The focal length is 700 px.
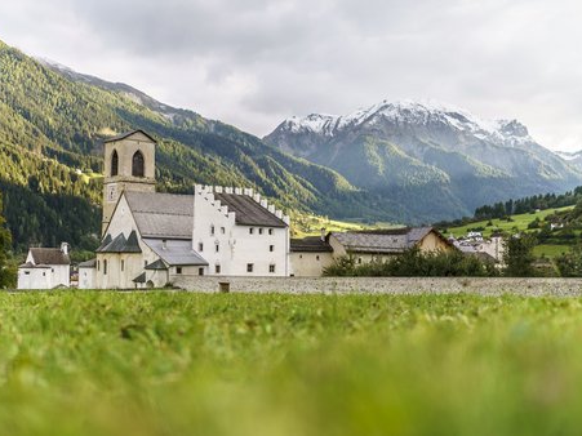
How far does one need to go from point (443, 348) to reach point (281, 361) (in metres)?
0.66

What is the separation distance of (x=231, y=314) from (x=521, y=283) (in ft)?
105

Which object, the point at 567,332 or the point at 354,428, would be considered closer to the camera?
the point at 354,428

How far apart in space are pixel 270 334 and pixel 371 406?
307 cm

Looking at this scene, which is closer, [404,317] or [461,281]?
[404,317]

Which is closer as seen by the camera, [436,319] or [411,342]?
[411,342]

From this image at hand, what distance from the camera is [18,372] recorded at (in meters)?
3.09

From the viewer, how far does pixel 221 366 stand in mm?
2981

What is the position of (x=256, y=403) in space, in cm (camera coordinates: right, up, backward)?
(-9, -49, -184)

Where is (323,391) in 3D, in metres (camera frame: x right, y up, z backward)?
(0.09, -0.51, -2.04)

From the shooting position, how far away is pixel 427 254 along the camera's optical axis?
61.7 m

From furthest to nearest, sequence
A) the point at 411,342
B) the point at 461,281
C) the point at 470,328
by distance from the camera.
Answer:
1. the point at 461,281
2. the point at 470,328
3. the point at 411,342

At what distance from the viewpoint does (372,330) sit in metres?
4.18

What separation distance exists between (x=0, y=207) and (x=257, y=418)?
240 feet

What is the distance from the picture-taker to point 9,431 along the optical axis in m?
1.96

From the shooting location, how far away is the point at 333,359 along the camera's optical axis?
96.5 inches

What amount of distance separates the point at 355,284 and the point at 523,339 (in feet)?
145

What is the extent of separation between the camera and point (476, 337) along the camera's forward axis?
321 cm

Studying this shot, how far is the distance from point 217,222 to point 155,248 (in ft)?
26.8

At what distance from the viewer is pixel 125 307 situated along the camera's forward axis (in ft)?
25.9

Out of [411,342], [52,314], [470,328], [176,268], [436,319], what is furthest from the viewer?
[176,268]

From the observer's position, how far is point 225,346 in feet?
13.0

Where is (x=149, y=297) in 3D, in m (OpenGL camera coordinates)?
(-2.22, -1.24, -10.82)
